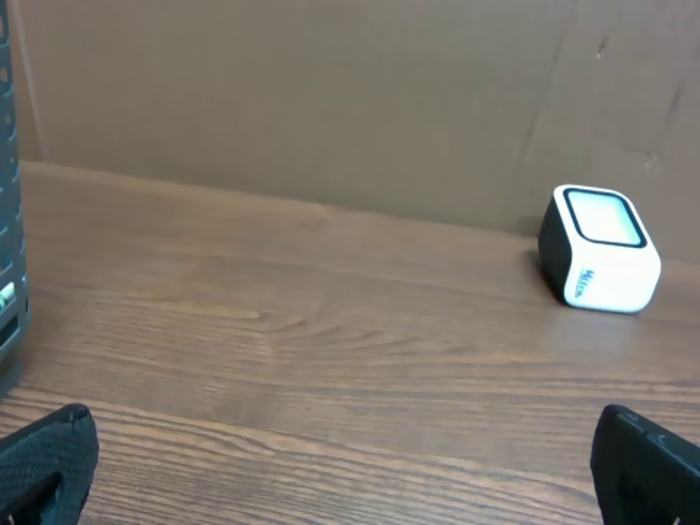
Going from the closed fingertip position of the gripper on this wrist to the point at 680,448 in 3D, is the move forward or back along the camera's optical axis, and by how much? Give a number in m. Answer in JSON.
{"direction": "back", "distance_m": 0.022}

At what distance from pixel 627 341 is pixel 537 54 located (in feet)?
1.06

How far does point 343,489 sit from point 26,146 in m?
0.68

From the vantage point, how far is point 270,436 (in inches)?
11.70

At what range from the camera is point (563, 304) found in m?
0.49

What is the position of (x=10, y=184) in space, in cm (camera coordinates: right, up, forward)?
(-18.2, 4.2, 24.6)

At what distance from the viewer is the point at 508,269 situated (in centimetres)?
54.0

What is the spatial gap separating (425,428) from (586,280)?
25.2cm

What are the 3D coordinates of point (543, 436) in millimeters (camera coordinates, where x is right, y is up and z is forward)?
(133, -120, 328)

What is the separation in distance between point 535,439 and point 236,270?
297mm

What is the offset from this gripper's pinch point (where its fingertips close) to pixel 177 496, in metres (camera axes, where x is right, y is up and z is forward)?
(-0.091, -0.094, 0.160)

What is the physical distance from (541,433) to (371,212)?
0.37 m

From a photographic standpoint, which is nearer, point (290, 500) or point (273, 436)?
point (290, 500)

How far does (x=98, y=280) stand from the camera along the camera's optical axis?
0.42 meters

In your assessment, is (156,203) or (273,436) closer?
(273,436)

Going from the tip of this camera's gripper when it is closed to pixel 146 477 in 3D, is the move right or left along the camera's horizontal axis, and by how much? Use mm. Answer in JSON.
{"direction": "left", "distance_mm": 111}

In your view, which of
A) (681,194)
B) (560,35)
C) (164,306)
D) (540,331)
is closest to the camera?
(164,306)

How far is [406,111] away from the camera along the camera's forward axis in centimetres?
58.2

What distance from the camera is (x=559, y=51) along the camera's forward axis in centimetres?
53.1

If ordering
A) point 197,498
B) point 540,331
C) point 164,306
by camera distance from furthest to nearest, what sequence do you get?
1. point 540,331
2. point 164,306
3. point 197,498

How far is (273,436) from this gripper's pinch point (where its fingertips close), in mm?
221

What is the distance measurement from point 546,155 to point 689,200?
188mm

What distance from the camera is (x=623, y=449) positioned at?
82mm

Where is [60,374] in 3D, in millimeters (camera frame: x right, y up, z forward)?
(-199, -77, 318)

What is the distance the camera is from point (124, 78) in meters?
0.60

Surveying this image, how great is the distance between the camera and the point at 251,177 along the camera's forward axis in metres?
0.65

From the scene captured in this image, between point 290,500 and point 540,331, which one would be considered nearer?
point 290,500
